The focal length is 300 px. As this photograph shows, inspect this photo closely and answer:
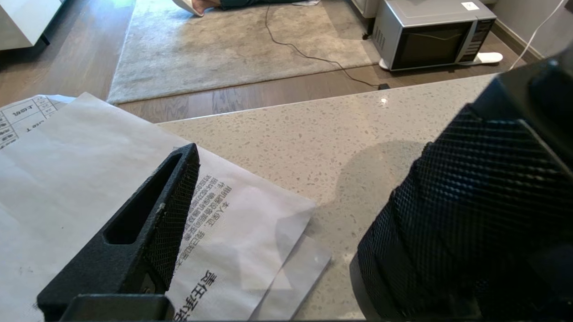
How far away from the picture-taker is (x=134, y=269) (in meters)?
0.057

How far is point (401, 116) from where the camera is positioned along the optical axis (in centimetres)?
29.6

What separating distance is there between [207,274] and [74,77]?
82.58 inches

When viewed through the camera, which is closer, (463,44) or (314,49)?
(463,44)

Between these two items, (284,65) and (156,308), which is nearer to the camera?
(156,308)

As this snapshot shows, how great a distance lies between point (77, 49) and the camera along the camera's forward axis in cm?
196.0

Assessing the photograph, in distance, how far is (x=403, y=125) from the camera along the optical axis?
0.288 metres

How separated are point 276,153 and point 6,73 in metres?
2.436

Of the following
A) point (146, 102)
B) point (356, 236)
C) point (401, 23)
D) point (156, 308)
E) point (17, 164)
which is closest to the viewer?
point (156, 308)

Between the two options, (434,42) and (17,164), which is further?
(434,42)

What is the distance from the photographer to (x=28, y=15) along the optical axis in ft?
5.835

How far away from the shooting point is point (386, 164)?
25.9 cm

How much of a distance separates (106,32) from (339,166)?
7.899ft

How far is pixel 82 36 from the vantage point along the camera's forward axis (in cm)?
204.6

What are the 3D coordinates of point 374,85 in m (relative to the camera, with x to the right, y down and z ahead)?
(0.466, -0.403, 1.560)

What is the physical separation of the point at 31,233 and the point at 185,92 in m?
1.504

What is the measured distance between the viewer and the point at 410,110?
0.301 m

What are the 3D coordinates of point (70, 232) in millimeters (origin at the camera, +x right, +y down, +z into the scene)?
(-174, 57, 231)

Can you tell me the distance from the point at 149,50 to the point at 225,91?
0.714 metres

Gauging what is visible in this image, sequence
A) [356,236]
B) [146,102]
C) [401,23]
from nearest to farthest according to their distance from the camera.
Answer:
1. [356,236]
2. [401,23]
3. [146,102]

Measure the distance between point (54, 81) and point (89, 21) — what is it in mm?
686

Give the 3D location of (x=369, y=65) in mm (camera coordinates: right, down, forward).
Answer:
(468, -542, 1662)

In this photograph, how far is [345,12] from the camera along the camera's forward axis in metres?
1.993
